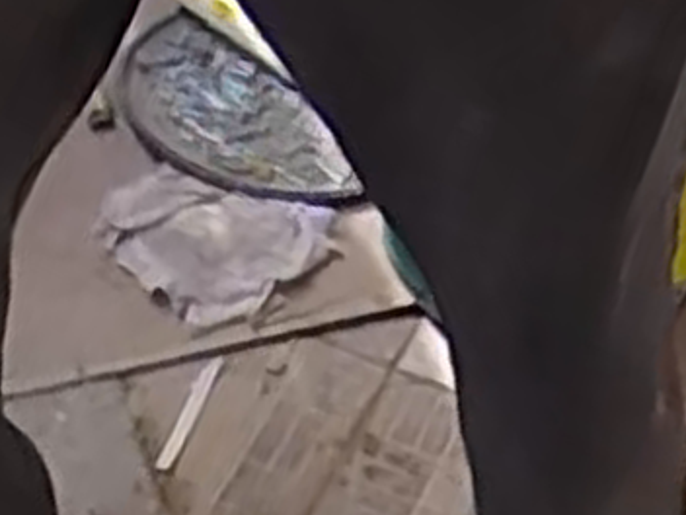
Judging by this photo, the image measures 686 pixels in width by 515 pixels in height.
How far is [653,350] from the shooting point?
0.740 meters

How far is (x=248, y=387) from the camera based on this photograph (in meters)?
1.193

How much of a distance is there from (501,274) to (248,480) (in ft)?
1.668

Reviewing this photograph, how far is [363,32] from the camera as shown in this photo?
2.106 ft

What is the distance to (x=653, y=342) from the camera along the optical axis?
73.5 cm

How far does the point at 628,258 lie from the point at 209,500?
51.9 centimetres

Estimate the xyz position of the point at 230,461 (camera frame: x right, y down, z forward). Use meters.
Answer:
(-0.083, 0.151, 1.144)

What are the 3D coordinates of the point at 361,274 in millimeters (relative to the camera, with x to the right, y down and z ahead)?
(15, 14, 1264)

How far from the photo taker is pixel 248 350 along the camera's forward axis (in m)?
1.209

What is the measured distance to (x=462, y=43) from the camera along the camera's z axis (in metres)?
0.634

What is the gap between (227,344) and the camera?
47.67 inches

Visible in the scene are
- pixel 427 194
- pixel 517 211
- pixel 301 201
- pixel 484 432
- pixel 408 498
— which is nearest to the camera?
pixel 517 211

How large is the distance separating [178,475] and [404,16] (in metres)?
0.578

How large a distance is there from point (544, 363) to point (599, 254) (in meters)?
0.059

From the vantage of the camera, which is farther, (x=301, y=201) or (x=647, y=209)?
(x=301, y=201)

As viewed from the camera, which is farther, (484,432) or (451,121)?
(484,432)

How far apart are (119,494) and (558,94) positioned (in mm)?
583

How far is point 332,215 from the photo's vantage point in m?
1.293

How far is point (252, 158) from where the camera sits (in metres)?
1.343

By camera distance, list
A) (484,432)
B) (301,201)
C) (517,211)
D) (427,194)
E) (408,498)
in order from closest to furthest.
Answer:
(517,211), (427,194), (484,432), (408,498), (301,201)

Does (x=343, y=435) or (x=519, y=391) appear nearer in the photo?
(x=519, y=391)

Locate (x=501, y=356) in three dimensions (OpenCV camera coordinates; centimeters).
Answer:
(7.3, 4.6, 72.4)

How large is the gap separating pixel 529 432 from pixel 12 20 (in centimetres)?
31.8
